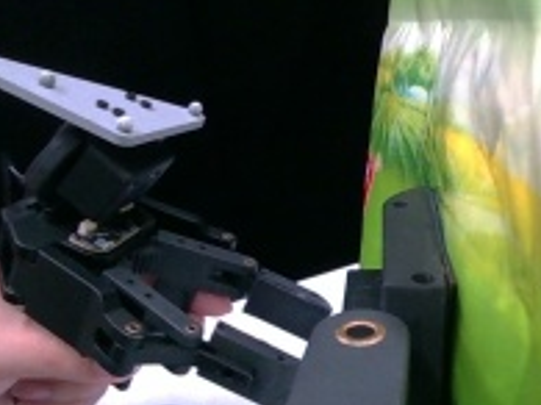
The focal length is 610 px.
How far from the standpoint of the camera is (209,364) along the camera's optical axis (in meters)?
0.24

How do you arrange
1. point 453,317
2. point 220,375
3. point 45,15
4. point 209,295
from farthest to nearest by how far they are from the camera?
1. point 45,15
2. point 209,295
3. point 220,375
4. point 453,317

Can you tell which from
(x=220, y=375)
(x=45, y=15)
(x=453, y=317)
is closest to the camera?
(x=453, y=317)

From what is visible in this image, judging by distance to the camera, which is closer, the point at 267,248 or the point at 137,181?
the point at 137,181

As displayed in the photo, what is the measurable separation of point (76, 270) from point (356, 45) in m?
0.77

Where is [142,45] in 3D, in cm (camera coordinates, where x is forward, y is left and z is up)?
(88.2, 16.8, 21.4)

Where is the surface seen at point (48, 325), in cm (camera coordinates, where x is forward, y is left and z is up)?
(25.2, 8.3, -4.8)

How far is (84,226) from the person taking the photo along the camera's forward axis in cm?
26.2

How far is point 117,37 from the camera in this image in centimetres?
87.3

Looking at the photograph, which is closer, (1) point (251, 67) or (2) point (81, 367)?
(2) point (81, 367)

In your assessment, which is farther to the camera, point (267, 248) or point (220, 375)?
point (267, 248)

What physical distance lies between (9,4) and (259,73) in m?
0.32

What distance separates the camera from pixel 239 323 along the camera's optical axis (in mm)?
465

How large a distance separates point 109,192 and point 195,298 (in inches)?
2.94

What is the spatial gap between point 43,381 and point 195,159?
67.2cm

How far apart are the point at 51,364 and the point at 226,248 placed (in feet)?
0.30

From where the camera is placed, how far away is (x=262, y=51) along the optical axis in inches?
36.01

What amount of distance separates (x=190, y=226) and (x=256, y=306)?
0.05 meters

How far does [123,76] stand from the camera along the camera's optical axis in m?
0.89

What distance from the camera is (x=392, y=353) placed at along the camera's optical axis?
0.07 metres

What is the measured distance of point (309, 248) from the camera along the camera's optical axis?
1041mm

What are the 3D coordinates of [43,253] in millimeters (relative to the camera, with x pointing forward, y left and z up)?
(249, 83, -20)

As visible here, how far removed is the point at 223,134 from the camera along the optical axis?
944mm
